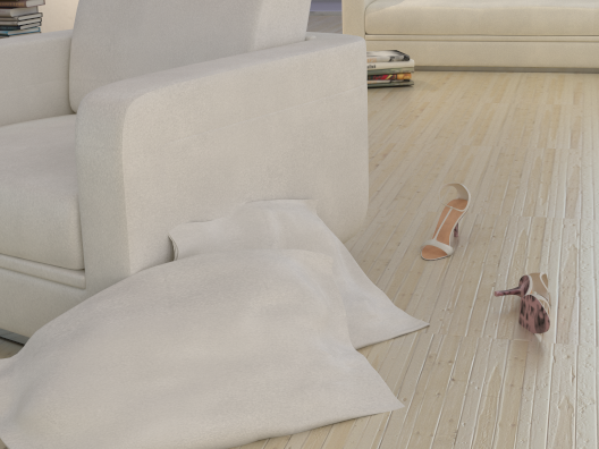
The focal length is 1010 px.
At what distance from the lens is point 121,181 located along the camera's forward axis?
1.82 metres

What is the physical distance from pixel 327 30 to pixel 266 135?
579 centimetres

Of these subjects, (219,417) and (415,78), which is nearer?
(219,417)

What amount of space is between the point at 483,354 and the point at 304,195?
21.5 inches

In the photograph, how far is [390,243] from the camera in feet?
9.00

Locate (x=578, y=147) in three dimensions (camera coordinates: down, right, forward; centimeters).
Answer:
(-29, 105, 375)

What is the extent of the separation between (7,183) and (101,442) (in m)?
0.63

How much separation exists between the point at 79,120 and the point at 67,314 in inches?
13.9

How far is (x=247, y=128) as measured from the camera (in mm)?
2082

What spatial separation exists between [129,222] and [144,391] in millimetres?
321

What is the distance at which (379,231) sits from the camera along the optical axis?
284 centimetres

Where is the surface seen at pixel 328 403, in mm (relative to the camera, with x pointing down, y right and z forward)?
(315, 52, 1798)

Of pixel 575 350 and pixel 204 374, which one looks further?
pixel 575 350

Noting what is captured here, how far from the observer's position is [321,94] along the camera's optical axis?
2.29m

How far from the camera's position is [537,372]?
6.44 ft

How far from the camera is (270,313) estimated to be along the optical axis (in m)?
1.84

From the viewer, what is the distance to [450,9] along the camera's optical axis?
216 inches

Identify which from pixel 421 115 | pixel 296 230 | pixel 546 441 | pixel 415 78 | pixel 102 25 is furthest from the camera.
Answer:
pixel 415 78

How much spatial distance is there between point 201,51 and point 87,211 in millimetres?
639

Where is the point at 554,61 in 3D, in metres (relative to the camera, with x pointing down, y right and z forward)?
(-0.89, 1.39, 5.42)

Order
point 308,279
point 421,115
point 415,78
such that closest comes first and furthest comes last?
point 308,279 → point 421,115 → point 415,78

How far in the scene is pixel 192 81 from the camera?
1.93 m

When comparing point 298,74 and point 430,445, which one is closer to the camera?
point 430,445
